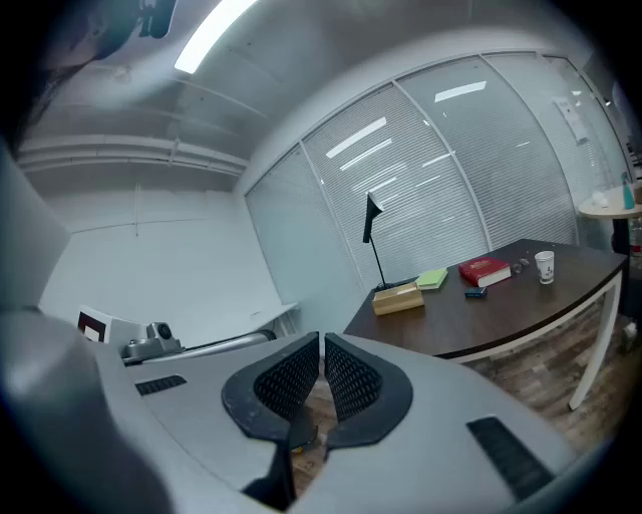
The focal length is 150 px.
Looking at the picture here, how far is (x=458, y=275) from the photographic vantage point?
0.66 meters

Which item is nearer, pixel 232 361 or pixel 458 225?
pixel 232 361

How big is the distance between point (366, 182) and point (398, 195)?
11.27 inches

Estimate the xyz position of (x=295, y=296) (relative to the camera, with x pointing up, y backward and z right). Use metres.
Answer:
(-0.449, -1.720, -0.313)

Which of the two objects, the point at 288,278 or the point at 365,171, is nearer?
the point at 365,171

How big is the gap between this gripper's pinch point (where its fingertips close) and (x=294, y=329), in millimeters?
1952

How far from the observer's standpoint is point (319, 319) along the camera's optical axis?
161.3 cm

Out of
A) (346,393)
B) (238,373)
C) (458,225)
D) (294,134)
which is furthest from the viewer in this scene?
(294,134)

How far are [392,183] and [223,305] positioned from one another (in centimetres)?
193.0

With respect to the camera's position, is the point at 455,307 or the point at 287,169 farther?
the point at 287,169

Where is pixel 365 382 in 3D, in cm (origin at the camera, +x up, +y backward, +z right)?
(-6.1, -6.1, 2.1)

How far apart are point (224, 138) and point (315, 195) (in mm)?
1793

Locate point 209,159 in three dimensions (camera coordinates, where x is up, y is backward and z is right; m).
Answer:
(1.218, -1.407, -1.389)

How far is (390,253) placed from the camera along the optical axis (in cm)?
116.2

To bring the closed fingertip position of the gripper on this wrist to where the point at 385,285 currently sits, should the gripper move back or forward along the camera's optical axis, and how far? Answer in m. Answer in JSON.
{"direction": "forward", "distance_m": 0.854}

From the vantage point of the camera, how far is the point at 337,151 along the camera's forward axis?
1.22 m

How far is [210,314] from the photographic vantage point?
1.23 meters

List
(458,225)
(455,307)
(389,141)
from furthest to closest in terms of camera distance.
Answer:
1. (389,141)
2. (458,225)
3. (455,307)

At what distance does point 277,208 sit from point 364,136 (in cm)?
115.8

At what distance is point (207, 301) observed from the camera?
1.26m

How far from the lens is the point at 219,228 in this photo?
5.294ft

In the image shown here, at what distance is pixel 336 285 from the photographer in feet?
4.76

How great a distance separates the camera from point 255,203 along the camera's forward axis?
1807 millimetres

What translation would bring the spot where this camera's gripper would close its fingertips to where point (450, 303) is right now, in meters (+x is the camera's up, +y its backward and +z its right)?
(-0.126, -0.370, 0.512)

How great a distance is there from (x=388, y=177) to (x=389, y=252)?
0.61 meters

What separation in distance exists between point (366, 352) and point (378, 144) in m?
1.47

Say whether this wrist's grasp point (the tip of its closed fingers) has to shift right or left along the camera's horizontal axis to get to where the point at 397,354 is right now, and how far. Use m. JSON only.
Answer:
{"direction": "right", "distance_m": 0.048}
